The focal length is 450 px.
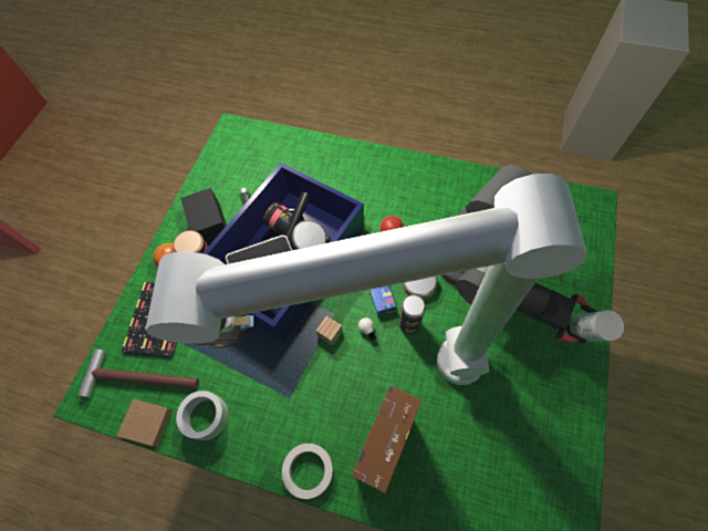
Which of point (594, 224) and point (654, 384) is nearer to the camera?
point (594, 224)

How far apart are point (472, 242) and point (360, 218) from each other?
2.251 ft

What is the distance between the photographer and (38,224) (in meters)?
2.35

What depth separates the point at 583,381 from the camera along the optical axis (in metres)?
1.03

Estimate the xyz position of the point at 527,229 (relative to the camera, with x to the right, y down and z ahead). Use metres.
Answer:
(0.183, -0.038, 0.474)

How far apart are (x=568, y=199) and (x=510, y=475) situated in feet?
2.30

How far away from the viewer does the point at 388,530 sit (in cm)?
91.5

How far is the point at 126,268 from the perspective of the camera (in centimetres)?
220.9

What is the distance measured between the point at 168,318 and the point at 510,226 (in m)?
0.39

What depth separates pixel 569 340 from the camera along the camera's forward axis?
3.142 feet

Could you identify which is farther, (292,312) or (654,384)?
(654,384)

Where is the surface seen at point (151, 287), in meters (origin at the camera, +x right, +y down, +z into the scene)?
(-0.531, 0.056, 1.172)

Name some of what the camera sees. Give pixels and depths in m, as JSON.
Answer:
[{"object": "hammer", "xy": [128, 376], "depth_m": 1.054}, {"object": "box", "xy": [204, 215], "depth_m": 1.181}, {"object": "can", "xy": [412, 314], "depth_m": 0.978}]

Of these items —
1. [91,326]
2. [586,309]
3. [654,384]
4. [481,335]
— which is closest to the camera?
[481,335]

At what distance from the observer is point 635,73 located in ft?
6.26

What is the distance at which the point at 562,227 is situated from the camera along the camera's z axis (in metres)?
0.47

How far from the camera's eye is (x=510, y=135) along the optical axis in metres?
2.48

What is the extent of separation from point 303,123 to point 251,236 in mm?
1544
